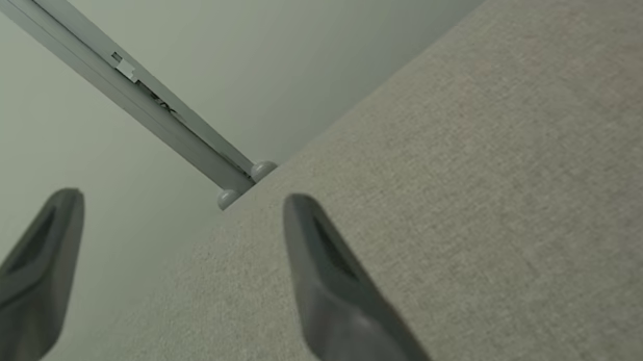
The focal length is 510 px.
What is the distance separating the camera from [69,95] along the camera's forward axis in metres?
0.632

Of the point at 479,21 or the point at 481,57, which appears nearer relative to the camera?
the point at 481,57

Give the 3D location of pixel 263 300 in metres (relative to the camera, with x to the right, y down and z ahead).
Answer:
(-0.036, 0.074, 0.318)

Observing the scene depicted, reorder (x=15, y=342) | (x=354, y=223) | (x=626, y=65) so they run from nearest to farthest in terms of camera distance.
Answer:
(x=15, y=342) < (x=626, y=65) < (x=354, y=223)

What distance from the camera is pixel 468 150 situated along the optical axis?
0.967 ft

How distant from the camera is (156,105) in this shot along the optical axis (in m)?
0.673

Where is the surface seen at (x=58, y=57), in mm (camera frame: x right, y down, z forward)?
(-337, -163, 602)

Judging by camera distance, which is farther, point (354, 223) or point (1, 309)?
point (354, 223)

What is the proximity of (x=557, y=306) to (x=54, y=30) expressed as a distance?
61.1 cm

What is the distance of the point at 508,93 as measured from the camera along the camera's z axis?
1.004 feet

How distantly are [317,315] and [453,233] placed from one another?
0.614ft

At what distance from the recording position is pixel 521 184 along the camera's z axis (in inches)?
10.13

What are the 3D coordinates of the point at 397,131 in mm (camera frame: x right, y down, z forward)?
(47, -32, 353)

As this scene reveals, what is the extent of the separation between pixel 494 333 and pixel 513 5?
240 millimetres

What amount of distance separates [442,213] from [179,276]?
246 millimetres

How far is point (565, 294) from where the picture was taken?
0.693 feet

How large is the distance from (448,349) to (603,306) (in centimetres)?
5.6

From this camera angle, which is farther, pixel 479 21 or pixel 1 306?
pixel 479 21

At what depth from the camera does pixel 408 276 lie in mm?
260

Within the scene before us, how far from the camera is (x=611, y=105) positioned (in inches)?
10.11

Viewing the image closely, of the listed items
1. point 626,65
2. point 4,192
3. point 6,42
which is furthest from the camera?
point 4,192

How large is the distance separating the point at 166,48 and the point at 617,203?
0.538 metres

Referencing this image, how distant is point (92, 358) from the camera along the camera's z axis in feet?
1.410
